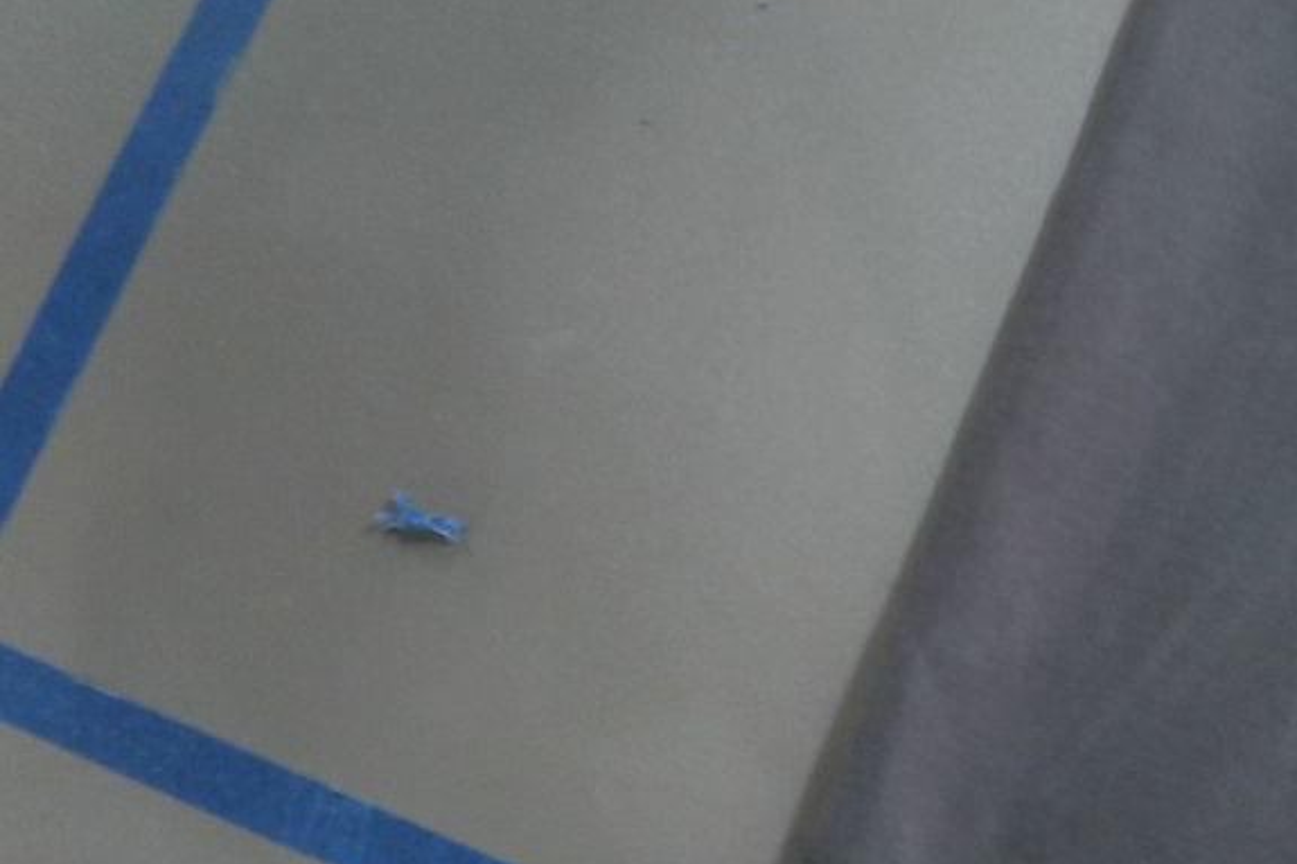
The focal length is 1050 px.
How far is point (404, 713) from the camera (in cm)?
15.7
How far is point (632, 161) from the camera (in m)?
0.166
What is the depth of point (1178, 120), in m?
0.168
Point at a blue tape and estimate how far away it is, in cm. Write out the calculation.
Pixel: (217, 777)
Edges: (230, 823), (259, 756)
Size in the image = sqrt((259 - 230)**2 + (823 - 756)**2) = 73 px
Physical size ~ 1.0 cm
Depth = focal length * physical size / size in the image = 1050 * 1.0 / 73 = 14.4 cm
